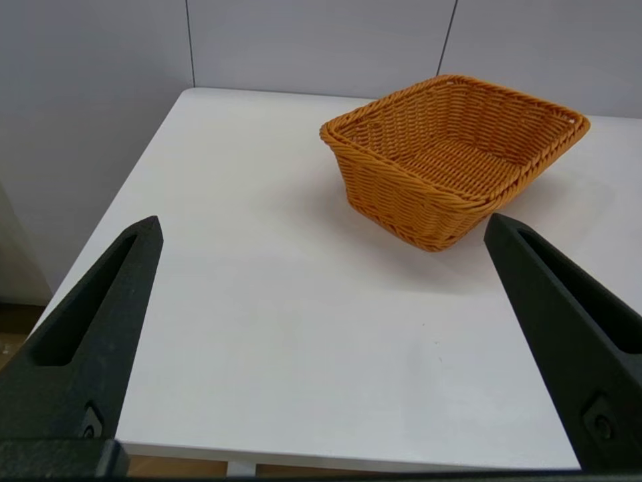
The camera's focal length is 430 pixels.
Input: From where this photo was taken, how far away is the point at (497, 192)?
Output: 37.5 centimeters.
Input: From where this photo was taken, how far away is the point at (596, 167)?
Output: 62.4 centimeters.
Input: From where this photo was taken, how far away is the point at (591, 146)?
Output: 67.4 centimeters.
